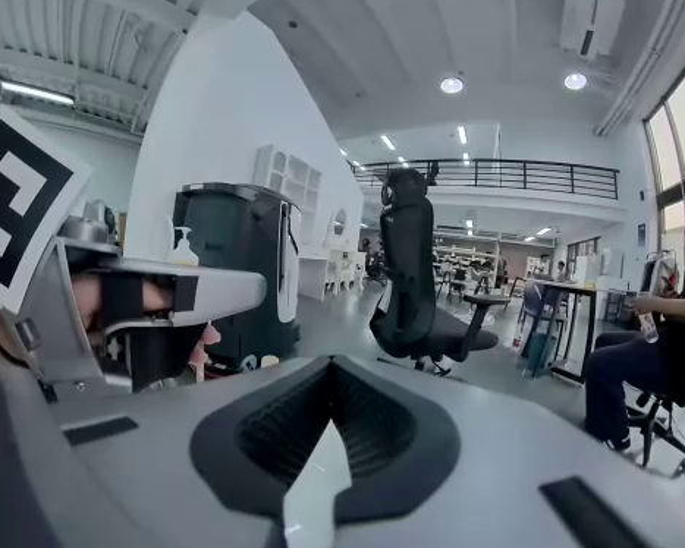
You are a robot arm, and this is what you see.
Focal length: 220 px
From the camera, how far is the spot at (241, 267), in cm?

103.9cm

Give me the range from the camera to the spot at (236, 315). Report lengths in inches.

41.1in

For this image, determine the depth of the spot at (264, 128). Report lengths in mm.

2199mm

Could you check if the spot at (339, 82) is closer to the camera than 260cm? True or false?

False

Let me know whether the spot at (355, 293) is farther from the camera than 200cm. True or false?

True

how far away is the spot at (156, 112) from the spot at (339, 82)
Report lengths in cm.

592.6cm

